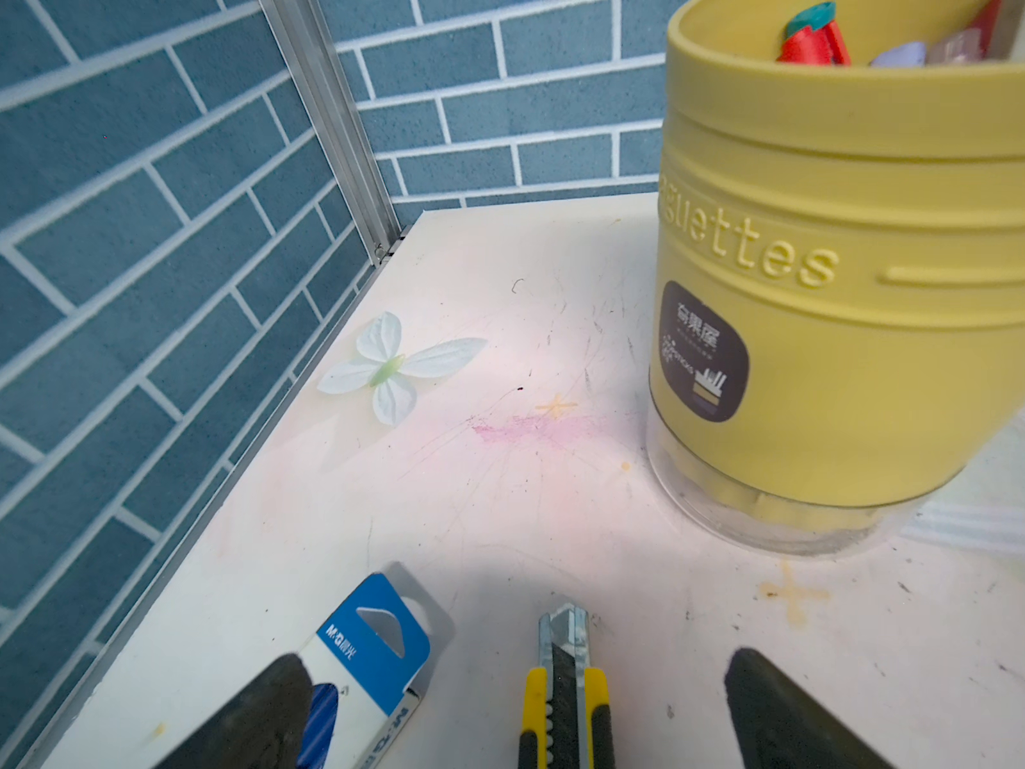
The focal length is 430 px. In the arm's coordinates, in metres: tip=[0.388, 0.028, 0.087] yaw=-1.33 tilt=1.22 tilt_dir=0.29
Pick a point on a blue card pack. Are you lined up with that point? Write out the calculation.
Blue card pack: at (375, 644)
Going straight down, the gripper lands at: (546, 717)
Gap right in the image ≈ -0.063 m
Gap up in the image ≈ 0.023 m
Image right, in the arm's axes = (cos(yaw), sin(yaw)) = (cos(-1.33), sin(-1.33)) = (0.238, -0.971)
Image up, in the arm's axes = (-sin(yaw), cos(yaw)) = (0.971, 0.238)
Move = gap right * image right + gap up * image up = -0.063 * (0.238, -0.971) + 0.023 * (0.971, 0.238) = (0.007, 0.067) m
New position = tip + move = (0.388, 0.028) + (0.007, 0.067) = (0.395, 0.095) m
Distance to move = sqrt(0.007^2 + 0.067^2) = 0.067 m
Lined up (within 0.02 m)? 0.067 >= 0.02, so no
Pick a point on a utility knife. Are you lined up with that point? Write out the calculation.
Utility knife: at (564, 693)
Going straight down, the gripper lands at: (546, 717)
Gap right in the image ≈ 0.006 m
Gap up in the image ≈ 0.007 m
Image right, in the arm's axes = (cos(yaw), sin(yaw)) = (cos(-1.33), sin(-1.33)) = (0.238, -0.971)
Image up, in the arm's axes = (-sin(yaw), cos(yaw)) = (0.971, 0.238)
Move = gap right * image right + gap up * image up = 0.006 * (0.238, -0.971) + 0.007 * (0.971, 0.238) = (0.008, -0.004) m
New position = tip + move = (0.388, 0.028) + (0.008, -0.004) = (0.396, 0.024) m
Distance to move = sqrt(0.008^2 + (-0.004)^2) = 0.009 m
Lined up (within 0.02 m)? 0.009 < 0.02, so yes
